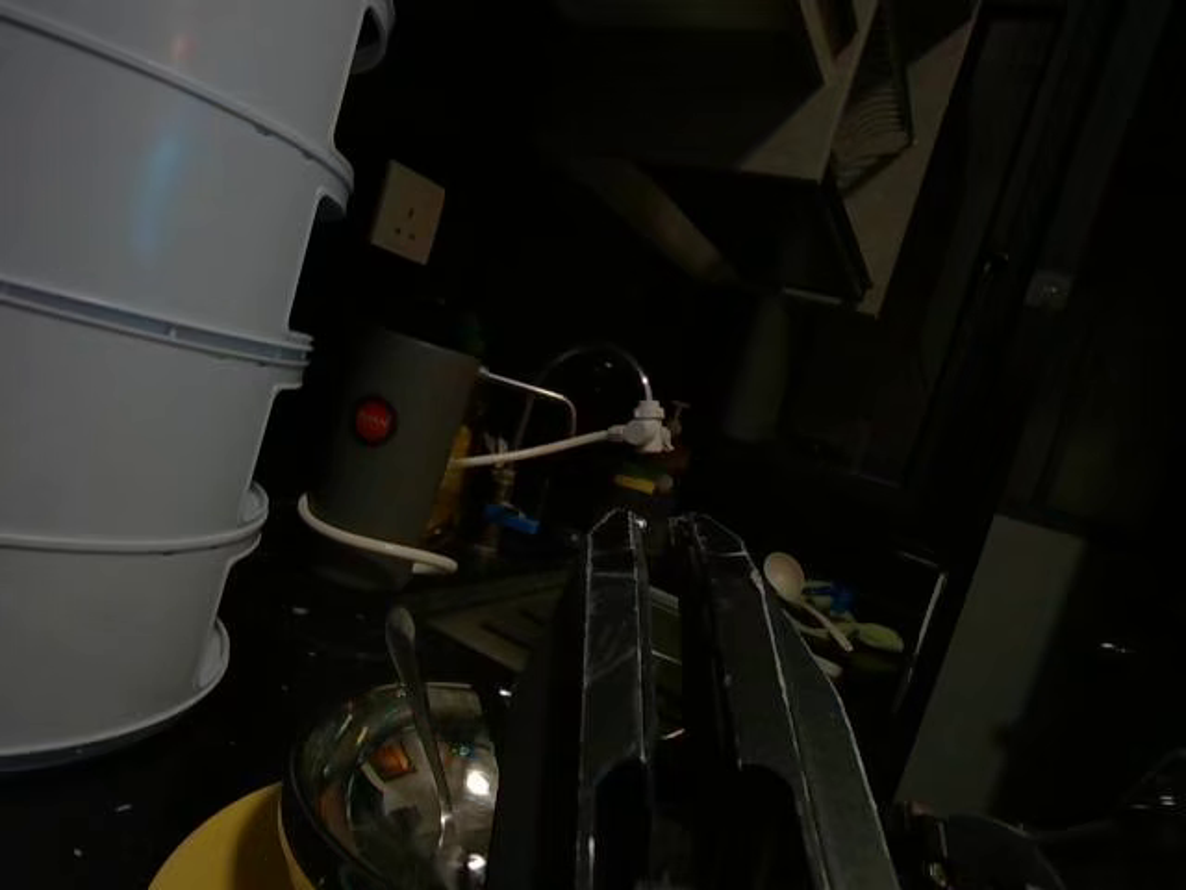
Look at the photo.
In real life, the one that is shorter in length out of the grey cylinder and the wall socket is the wall socket.
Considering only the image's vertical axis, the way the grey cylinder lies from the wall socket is down.
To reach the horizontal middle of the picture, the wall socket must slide right.
